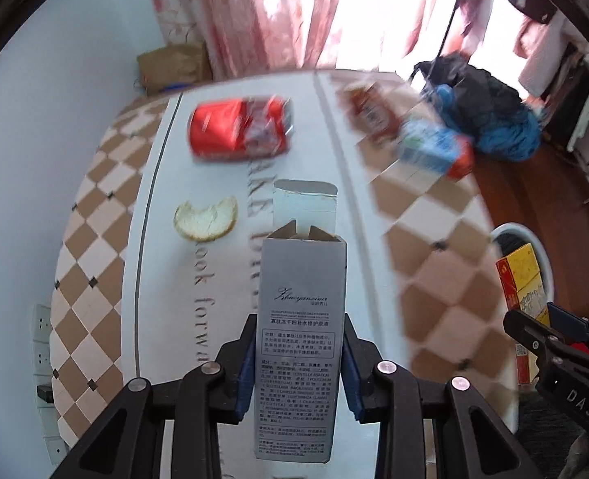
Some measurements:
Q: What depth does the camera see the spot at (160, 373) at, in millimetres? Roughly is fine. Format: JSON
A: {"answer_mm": 175}
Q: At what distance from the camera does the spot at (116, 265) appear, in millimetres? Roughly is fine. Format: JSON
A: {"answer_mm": 220}
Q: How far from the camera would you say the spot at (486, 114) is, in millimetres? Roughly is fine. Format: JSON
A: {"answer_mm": 656}
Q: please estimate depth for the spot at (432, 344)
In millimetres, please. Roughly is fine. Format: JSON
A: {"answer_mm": 177}
